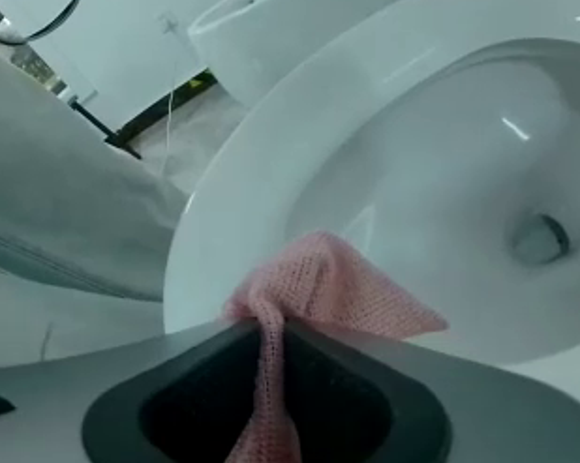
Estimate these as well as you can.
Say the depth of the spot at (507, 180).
29.5 cm, roughly.

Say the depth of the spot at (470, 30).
18.3 cm, roughly.

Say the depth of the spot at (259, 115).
19.8 cm, roughly.

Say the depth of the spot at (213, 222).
18.0 cm, roughly.

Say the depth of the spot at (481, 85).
22.8 cm, roughly.

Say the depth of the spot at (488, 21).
17.6 cm, roughly.

